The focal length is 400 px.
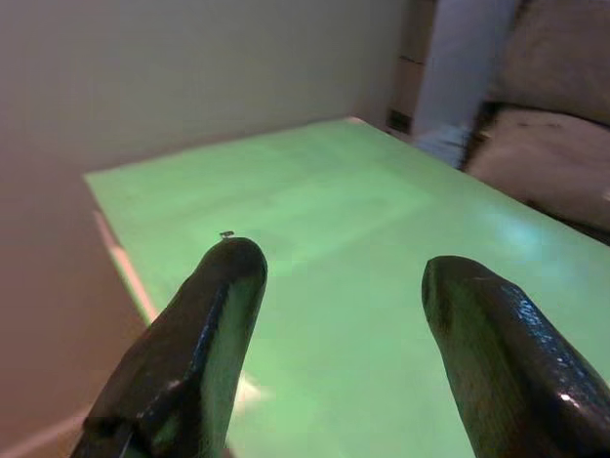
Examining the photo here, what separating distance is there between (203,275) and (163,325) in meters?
0.015

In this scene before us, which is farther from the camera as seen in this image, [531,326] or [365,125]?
[365,125]

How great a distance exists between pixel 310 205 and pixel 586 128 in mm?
645

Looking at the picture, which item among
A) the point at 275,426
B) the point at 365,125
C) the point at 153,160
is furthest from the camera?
the point at 365,125

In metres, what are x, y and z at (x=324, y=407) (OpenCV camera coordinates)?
(0.014, 0.129, 0.285)

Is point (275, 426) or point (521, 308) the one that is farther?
point (275, 426)

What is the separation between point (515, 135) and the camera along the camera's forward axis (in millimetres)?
800

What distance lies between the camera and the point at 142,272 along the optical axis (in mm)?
376

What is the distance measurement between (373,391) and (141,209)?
1.065ft

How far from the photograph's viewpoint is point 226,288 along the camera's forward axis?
2.90 inches

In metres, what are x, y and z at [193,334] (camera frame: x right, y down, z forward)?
(-0.018, 0.017, 0.063)

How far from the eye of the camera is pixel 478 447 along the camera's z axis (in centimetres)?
7.3

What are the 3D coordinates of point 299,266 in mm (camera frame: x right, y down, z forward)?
(-6, 38, 400)

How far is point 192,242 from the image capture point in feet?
1.372

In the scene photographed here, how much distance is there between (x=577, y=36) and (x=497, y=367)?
953 mm

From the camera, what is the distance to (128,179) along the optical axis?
512 millimetres

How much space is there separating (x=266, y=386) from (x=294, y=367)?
0.085 ft

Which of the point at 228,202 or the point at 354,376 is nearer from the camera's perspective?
the point at 354,376

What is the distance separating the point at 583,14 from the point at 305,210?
0.738 metres

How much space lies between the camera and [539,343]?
0.062m

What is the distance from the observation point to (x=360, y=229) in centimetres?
45.5

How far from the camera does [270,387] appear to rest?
29.4 centimetres

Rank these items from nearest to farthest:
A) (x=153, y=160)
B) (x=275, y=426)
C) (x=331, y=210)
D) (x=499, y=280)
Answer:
(x=499, y=280), (x=275, y=426), (x=331, y=210), (x=153, y=160)
